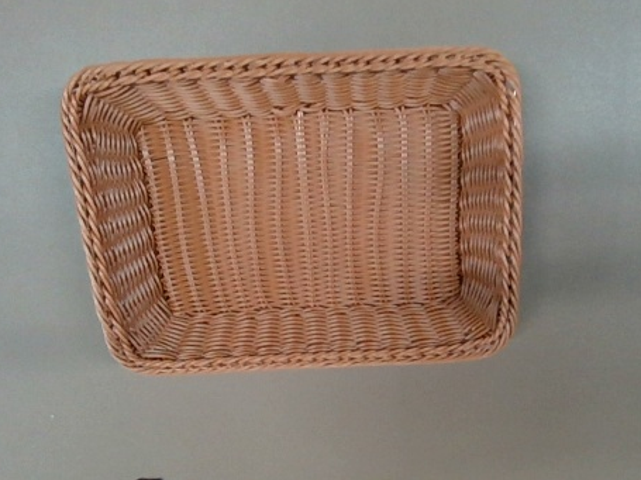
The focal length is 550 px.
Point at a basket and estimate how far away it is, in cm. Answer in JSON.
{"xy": [289, 210], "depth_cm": 48.0}
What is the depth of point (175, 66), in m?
0.40
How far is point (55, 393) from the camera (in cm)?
52.9
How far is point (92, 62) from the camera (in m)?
0.45
